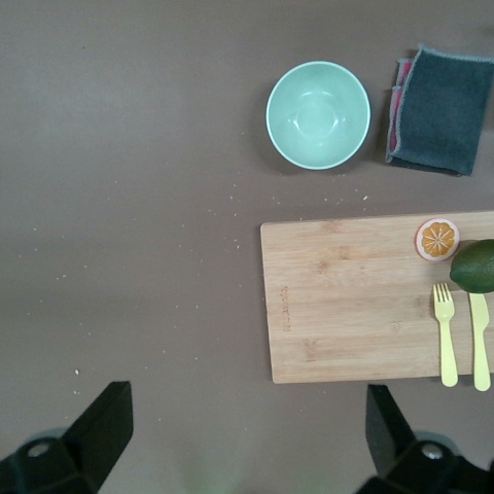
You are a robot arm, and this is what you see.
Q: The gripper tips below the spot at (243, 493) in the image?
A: Nope.
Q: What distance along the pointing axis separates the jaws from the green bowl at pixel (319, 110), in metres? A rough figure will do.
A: It's 0.35 metres.
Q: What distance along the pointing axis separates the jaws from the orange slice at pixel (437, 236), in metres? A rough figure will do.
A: It's 0.36 metres.
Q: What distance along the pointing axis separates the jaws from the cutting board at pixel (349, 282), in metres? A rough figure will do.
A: It's 0.38 metres.
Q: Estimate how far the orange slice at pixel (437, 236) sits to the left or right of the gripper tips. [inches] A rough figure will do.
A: That's 9 inches to the right.
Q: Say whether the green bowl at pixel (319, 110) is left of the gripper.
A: nope
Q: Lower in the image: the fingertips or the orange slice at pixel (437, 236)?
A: In the image, the fingertips appear lower than the orange slice at pixel (437, 236).
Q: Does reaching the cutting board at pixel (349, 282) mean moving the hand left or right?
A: For the cutting board at pixel (349, 282), it's right.
